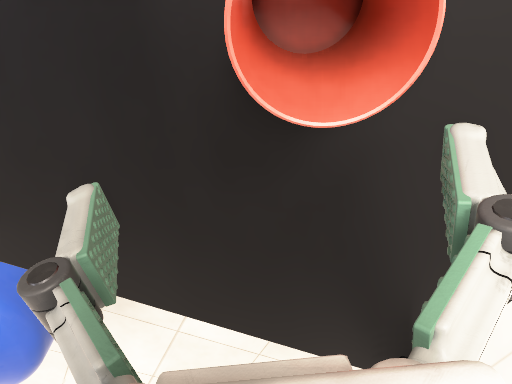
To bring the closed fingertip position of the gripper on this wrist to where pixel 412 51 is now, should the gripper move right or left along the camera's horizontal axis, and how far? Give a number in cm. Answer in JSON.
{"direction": "right", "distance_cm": 5.1}

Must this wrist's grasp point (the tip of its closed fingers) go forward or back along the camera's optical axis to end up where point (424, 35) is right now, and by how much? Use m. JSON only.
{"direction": "back", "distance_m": 0.029}

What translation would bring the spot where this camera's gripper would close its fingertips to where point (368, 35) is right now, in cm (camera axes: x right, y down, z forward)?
(4.7, -6.7, 1.7)

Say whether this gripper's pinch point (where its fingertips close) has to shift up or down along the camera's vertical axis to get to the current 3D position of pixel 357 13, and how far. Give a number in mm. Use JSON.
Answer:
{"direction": "up", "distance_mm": 86}

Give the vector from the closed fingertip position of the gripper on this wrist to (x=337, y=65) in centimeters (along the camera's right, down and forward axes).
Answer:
(3.4, -5.5, 2.3)

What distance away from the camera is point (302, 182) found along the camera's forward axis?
26.1 cm

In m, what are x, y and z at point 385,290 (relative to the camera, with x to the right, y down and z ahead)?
(0.109, 0.083, 0.320)

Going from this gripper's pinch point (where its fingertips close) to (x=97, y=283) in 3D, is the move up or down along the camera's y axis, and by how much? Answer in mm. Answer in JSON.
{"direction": "down", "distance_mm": 36}

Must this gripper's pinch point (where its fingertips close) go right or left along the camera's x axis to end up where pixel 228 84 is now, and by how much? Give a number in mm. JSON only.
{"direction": "left", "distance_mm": 21}

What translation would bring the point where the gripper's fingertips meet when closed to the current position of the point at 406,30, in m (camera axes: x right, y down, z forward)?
(0.052, -0.055, -0.016)

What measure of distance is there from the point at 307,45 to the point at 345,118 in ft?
0.264

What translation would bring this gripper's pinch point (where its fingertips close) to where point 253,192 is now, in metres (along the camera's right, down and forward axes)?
(-0.006, 0.006, 0.108)

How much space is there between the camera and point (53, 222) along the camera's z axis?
0.284m

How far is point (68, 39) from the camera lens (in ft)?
0.693

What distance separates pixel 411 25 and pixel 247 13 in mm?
71

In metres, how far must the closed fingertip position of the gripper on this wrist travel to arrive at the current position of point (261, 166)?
0.097

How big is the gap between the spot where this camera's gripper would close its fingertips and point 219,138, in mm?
95

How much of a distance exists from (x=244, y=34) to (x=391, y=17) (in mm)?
61

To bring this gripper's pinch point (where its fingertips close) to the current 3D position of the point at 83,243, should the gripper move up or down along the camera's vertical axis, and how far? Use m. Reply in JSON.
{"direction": "down", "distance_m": 0.022}

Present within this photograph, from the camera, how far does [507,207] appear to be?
98 mm
